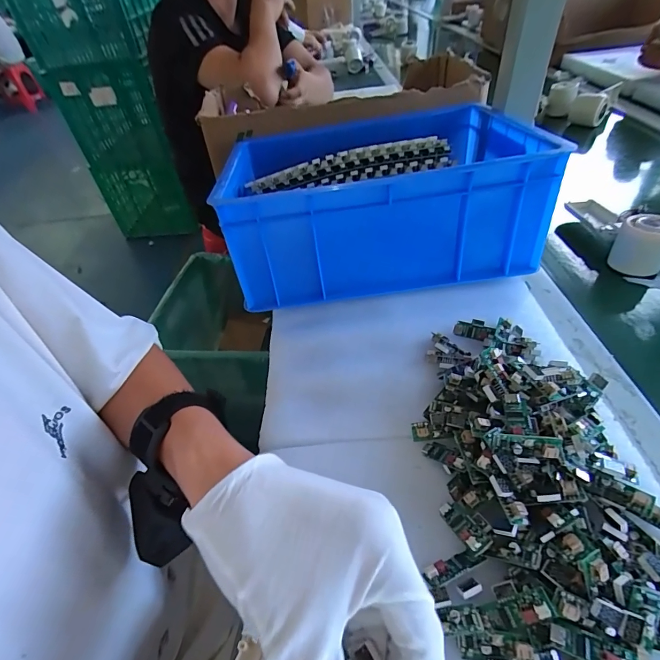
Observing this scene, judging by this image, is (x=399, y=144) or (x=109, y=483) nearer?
(x=109, y=483)

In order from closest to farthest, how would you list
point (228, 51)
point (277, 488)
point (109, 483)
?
1. point (277, 488)
2. point (109, 483)
3. point (228, 51)

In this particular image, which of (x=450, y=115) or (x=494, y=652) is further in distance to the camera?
(x=450, y=115)

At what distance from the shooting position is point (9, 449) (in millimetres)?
183

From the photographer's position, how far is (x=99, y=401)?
26.2 centimetres

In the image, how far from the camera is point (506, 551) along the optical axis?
225mm

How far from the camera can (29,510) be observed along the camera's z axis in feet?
0.600

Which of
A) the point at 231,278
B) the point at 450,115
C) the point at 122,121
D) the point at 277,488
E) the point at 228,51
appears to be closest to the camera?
the point at 277,488

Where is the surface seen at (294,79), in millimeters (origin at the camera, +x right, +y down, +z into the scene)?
(-82, -562, 921)

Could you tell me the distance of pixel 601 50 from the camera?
3.598 feet

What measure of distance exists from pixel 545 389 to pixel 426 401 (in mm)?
87

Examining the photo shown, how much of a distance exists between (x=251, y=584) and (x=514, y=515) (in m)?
0.160

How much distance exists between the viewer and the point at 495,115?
19.50 inches

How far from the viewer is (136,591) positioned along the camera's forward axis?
0.244 m

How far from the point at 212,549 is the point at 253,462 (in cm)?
3.9

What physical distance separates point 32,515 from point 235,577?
0.114m

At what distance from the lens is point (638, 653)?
0.189m

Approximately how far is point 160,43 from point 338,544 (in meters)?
1.223

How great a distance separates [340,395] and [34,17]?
2.284 metres

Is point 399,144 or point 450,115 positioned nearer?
point 399,144

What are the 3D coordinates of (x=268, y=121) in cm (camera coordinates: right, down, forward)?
(-8.7, -28.8, 56.3)

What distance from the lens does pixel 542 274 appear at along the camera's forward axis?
0.478m

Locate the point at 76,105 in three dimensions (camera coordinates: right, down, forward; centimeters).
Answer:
(-122.0, -106.7, 191.4)
